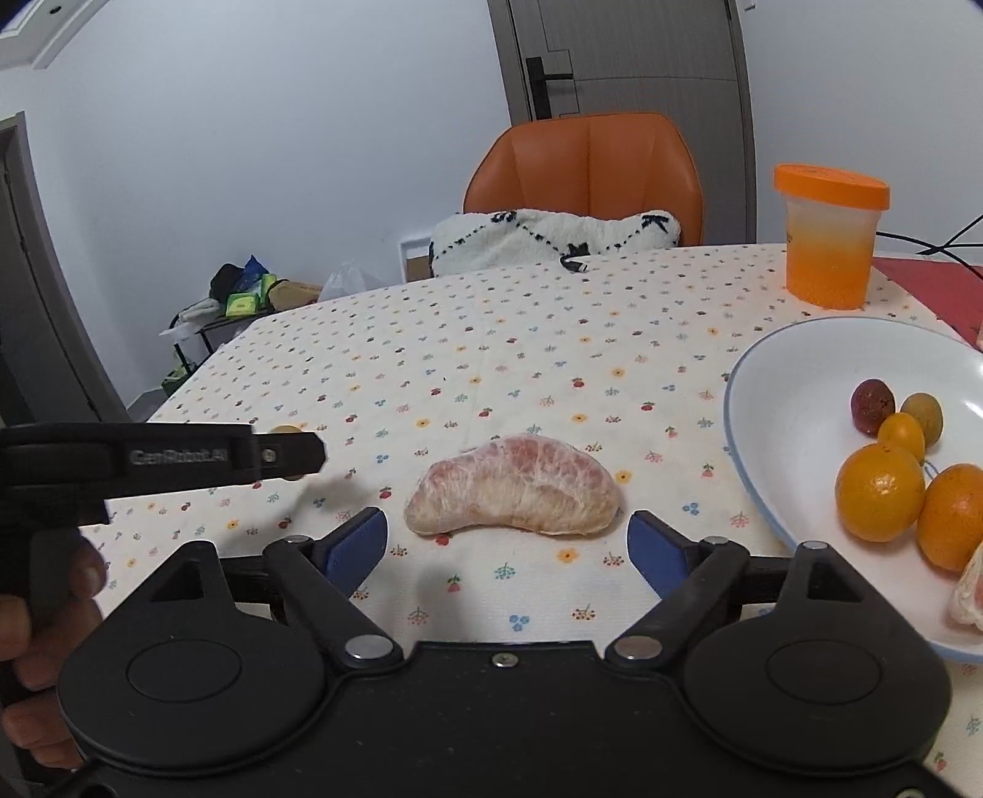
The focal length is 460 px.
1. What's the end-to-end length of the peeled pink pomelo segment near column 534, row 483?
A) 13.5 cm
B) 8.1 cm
B
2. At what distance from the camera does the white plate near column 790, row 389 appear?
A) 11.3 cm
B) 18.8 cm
B
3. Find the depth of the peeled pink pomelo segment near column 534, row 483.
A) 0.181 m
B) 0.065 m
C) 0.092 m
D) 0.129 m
A
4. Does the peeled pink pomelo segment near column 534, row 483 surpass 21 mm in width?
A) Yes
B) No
A
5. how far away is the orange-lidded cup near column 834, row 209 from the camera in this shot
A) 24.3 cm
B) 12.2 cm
A
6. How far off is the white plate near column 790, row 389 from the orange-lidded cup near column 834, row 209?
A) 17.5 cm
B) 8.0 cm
A
